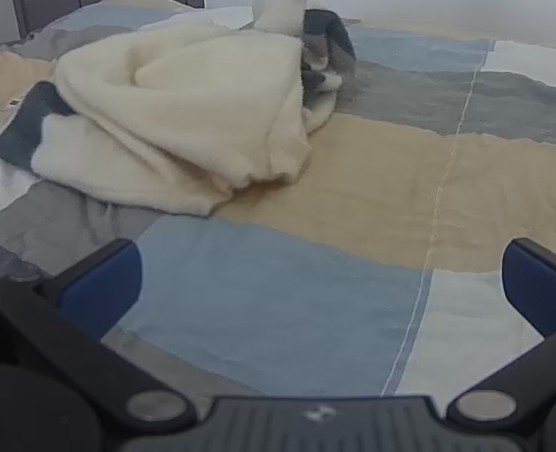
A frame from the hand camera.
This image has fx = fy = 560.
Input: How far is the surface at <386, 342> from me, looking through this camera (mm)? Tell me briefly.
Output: Along the camera's viewing axis, the surface at <386, 342> is 428 millimetres out.
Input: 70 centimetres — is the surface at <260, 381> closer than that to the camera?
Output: Yes
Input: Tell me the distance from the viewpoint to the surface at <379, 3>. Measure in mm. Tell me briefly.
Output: Seen from the camera, the surface at <379, 3> lies at a depth of 1431 millimetres.
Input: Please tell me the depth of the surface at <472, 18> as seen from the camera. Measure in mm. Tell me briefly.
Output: The surface at <472, 18> is at a depth of 1340 millimetres.
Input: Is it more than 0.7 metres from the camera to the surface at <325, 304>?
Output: No
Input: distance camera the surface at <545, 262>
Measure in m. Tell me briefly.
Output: In camera coordinates, the surface at <545, 262> has a depth of 0.115 metres.
